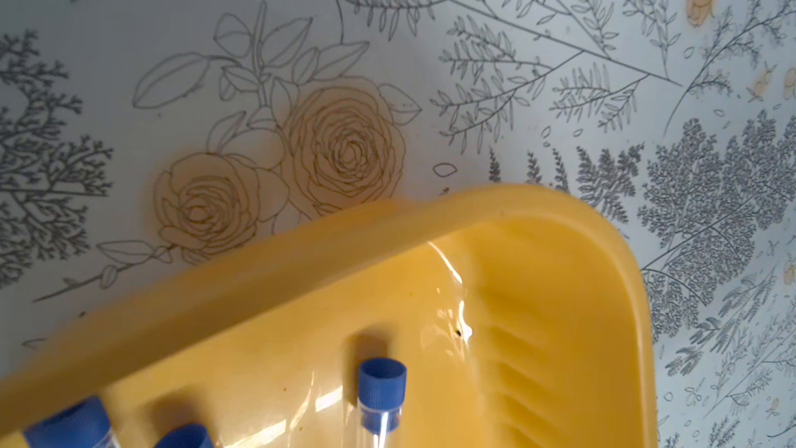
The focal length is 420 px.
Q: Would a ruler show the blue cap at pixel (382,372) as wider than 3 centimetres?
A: nope
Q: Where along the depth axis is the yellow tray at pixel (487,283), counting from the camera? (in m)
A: 0.147 metres, roughly.
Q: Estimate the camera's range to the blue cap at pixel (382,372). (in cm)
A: I'd estimate 13.7 centimetres.
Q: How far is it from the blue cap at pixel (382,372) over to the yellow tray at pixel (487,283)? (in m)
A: Roughly 0.045 metres in a straight line.
